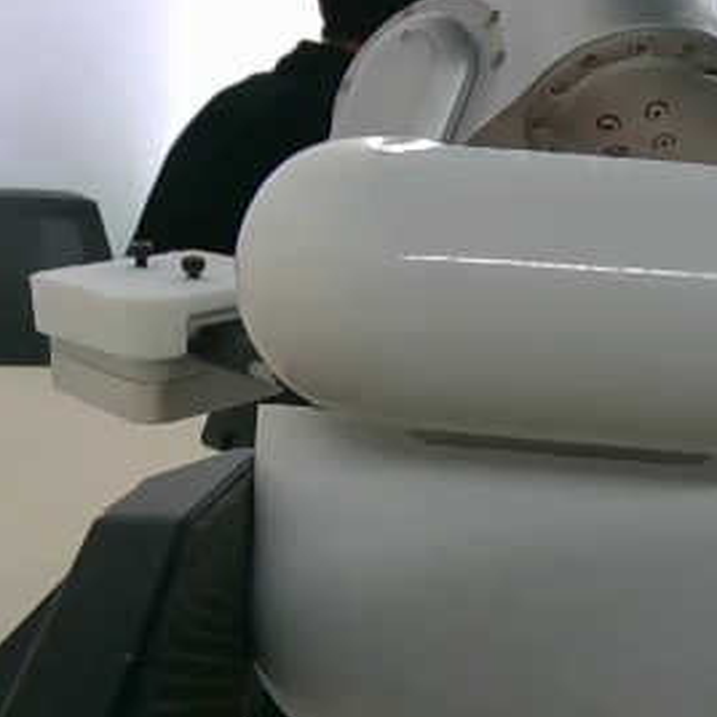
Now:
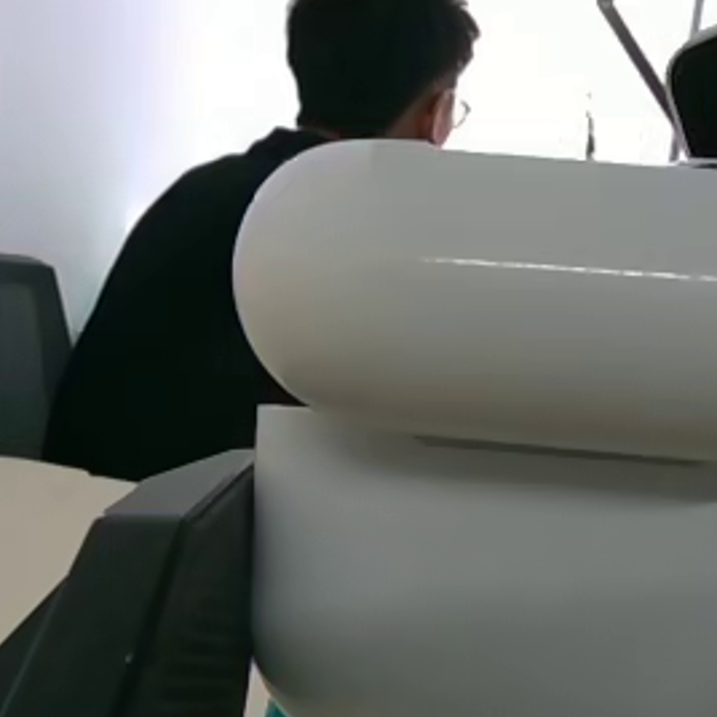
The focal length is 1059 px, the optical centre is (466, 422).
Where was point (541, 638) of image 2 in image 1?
moved
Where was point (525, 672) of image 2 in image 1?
moved
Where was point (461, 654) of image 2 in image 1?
moved
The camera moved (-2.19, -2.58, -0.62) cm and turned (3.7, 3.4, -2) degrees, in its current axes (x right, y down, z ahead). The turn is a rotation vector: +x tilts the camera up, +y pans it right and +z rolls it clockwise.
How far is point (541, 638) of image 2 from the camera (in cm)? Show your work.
Same point in image 1: it moved, so can't triangulate
Estimated depth: about 8.6 cm
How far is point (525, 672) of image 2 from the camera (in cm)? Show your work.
Same point in image 1: it moved, so can't triangulate
Estimated depth: about 8.7 cm
